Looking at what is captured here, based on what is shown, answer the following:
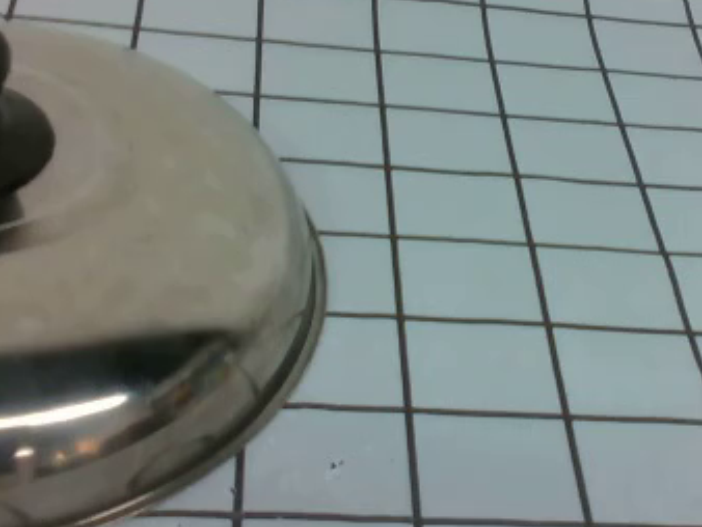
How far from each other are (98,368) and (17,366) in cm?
1.9

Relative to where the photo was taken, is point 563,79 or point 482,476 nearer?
point 482,476

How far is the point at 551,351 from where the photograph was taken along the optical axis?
15.75 inches

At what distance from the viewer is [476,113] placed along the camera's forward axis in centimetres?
49.3

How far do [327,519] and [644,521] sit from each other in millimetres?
91

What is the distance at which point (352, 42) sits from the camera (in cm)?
51.7

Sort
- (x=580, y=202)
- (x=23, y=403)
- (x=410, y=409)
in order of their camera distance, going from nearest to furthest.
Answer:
(x=23, y=403), (x=410, y=409), (x=580, y=202)

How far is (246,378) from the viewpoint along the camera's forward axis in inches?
13.87

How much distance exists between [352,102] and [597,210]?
4.07 inches

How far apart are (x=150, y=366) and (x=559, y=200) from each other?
0.622 ft

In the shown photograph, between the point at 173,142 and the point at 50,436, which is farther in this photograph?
the point at 173,142

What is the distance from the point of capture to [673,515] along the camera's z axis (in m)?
0.36

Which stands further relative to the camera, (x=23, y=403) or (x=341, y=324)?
(x=341, y=324)

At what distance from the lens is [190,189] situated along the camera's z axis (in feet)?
1.20

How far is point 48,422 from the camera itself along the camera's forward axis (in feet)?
1.03

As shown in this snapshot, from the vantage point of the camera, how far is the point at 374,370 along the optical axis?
384mm

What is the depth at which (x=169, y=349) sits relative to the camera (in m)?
0.33

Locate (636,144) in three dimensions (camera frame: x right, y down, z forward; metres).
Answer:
(0.112, -0.047, 0.491)

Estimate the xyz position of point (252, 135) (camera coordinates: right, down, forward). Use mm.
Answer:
(-32, -42, 417)

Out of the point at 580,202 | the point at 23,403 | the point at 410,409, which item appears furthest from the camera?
the point at 580,202

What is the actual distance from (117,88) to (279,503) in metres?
0.14

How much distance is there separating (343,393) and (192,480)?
56mm

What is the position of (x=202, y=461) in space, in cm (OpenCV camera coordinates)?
(-4.0, 5.4, 34.6)
